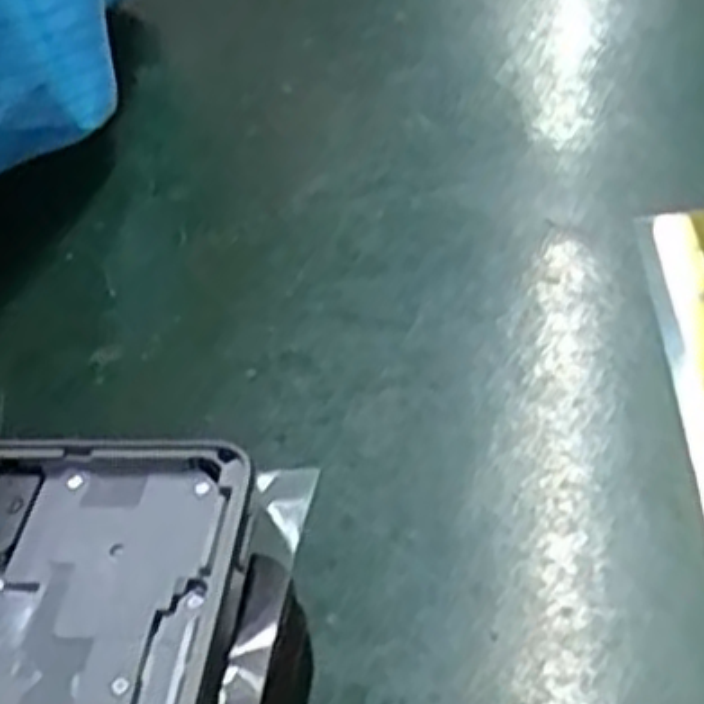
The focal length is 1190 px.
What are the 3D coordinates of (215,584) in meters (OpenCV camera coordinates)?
(-0.020, 0.034, 0.177)

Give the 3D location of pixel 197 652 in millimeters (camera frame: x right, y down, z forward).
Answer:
(-22, 42, 169)

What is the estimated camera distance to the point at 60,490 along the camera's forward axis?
0.20 m

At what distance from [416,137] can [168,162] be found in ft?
0.23

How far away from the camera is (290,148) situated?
0.33 metres

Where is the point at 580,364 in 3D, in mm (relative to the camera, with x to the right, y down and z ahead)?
(48, 3, 252)

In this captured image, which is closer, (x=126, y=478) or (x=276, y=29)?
(x=126, y=478)

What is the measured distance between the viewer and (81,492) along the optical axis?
7.80 inches

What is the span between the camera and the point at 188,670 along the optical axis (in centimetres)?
16.7

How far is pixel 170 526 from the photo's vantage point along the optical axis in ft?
0.62

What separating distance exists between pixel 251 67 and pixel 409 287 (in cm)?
12.9

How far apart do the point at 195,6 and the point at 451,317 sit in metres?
0.19

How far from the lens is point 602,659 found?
19.6 centimetres

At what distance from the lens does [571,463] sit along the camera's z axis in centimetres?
23.1

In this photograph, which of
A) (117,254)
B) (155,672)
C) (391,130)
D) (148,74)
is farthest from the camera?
(148,74)

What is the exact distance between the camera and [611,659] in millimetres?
196

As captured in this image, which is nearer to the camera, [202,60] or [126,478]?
[126,478]

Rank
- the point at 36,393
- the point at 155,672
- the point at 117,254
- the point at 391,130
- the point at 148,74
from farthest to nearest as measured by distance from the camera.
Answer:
the point at 148,74 → the point at 391,130 → the point at 117,254 → the point at 36,393 → the point at 155,672

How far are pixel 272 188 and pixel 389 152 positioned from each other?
34 millimetres

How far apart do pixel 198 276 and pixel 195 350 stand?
2.9 cm

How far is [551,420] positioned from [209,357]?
76mm

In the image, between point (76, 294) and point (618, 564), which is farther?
point (76, 294)

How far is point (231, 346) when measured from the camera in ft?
0.87
